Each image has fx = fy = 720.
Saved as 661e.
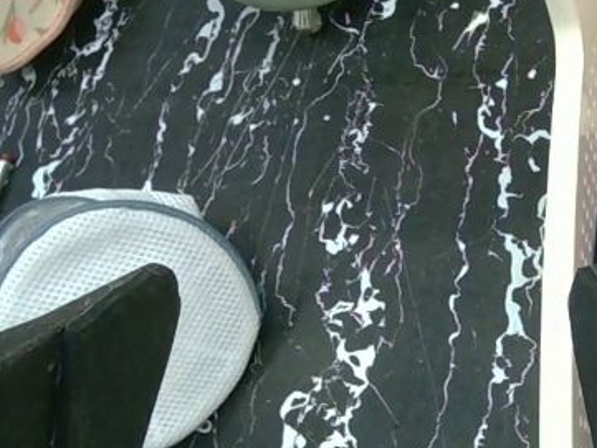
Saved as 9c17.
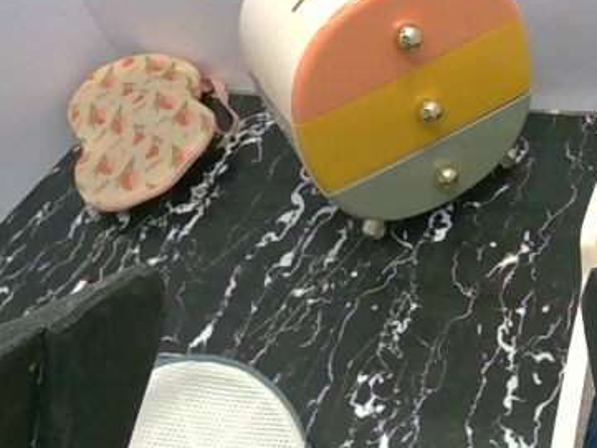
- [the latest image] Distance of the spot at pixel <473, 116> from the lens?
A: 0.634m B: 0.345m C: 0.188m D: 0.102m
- A
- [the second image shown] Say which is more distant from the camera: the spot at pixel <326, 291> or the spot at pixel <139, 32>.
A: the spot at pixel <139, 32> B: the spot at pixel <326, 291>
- A
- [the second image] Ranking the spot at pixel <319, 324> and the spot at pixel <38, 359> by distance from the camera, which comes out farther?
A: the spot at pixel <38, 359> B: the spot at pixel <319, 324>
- B
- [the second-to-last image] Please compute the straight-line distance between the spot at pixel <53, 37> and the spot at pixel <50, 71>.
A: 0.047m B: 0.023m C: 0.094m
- A
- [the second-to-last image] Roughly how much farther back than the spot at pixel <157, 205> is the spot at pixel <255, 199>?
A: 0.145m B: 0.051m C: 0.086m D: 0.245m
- C
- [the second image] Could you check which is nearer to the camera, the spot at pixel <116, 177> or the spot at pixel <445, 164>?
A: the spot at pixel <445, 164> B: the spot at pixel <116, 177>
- A
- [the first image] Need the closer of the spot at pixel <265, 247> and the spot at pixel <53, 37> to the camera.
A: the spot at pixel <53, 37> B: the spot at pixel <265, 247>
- B
